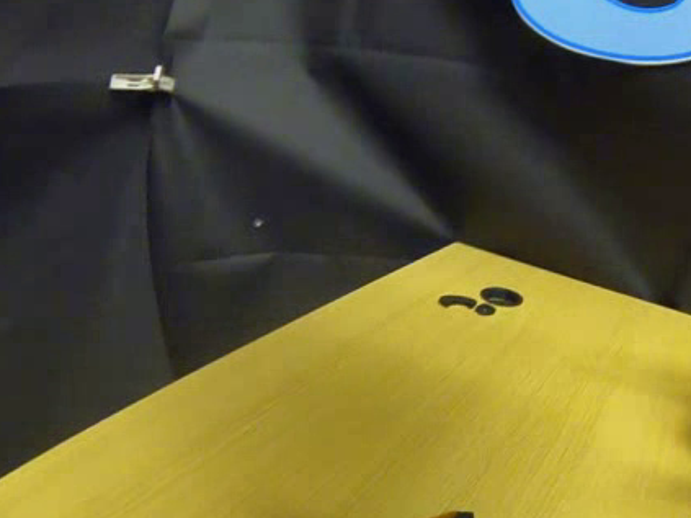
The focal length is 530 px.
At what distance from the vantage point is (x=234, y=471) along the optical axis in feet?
1.146

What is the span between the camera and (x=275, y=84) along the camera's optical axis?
72.8 centimetres

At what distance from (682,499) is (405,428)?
22.4 cm

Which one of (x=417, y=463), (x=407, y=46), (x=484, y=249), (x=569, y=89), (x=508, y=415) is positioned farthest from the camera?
(x=484, y=249)

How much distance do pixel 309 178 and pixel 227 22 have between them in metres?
0.300

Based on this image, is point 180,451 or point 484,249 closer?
point 180,451

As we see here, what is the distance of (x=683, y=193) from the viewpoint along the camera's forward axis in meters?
0.525

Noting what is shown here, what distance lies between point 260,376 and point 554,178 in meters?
0.451

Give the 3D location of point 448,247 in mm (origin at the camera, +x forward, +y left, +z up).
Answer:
(779, -155, 19)

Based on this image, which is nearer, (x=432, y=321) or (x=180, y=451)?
(x=180, y=451)

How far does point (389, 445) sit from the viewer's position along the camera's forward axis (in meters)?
0.375

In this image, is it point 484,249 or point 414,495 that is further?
point 484,249

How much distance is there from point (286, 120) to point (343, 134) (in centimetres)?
8.9

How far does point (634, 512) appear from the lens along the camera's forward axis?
11.16 inches

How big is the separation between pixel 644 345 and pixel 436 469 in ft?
1.079

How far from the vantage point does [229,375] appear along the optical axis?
46.5cm

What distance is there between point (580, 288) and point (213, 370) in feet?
1.608

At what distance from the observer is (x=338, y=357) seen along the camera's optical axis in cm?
49.8

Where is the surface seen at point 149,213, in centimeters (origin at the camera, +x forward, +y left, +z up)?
(74.3, 30.1, 7.6)

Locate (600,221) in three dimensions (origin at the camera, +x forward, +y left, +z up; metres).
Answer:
(0.617, -0.326, 0.059)

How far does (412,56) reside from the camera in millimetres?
667

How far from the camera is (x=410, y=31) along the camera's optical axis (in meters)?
0.654

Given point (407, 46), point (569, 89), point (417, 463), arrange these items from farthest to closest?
point (407, 46) > point (569, 89) > point (417, 463)
